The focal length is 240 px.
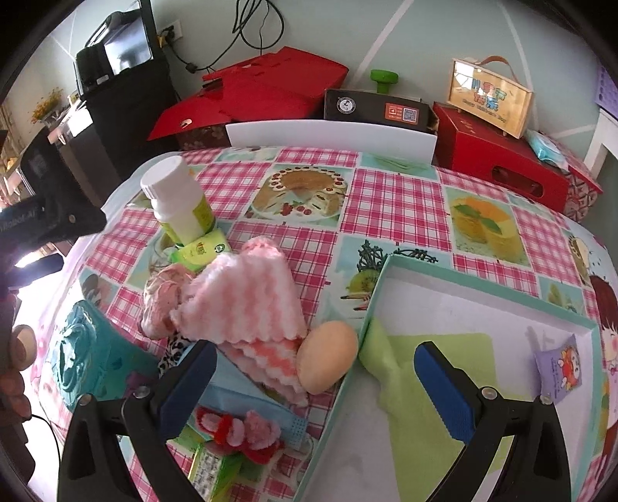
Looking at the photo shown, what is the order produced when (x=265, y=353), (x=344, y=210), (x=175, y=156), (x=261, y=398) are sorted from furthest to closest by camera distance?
(x=344, y=210) → (x=175, y=156) → (x=265, y=353) → (x=261, y=398)

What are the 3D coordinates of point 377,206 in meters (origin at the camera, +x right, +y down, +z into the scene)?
(0.074, -0.077, 0.260)

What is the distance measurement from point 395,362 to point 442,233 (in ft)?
0.54

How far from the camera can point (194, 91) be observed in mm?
571

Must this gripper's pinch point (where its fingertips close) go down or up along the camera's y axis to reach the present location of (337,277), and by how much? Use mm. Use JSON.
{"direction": "up", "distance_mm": 32}

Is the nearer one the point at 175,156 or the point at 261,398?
the point at 261,398

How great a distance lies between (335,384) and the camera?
0.517ft

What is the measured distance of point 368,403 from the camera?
14.6 cm

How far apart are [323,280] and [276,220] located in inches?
3.73

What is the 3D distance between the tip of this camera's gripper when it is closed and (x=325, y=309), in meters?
0.07

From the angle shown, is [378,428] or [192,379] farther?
[378,428]

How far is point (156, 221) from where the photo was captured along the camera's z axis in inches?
11.25

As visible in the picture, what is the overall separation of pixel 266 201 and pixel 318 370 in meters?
0.22

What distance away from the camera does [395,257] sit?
0.18 metres

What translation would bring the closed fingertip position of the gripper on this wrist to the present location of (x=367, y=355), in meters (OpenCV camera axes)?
(0.034, 0.018, 0.016)

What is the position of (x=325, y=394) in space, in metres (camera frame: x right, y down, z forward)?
(0.008, 0.087, 0.155)

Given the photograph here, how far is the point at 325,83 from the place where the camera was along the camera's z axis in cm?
35.6

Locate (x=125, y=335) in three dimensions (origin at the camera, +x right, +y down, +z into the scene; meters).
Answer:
(-0.151, 0.051, 0.142)

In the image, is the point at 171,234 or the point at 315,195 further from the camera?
the point at 315,195

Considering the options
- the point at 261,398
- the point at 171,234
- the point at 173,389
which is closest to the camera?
the point at 173,389

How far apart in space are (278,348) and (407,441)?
0.11 m

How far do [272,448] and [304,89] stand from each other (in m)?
0.48

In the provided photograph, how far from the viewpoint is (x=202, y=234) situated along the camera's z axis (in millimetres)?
232

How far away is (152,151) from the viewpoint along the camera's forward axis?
0.52m

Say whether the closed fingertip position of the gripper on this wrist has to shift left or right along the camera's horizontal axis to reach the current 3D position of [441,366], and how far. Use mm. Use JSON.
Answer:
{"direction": "right", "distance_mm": 50}

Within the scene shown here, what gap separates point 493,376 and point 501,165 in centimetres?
40.1

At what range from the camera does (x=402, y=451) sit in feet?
0.39
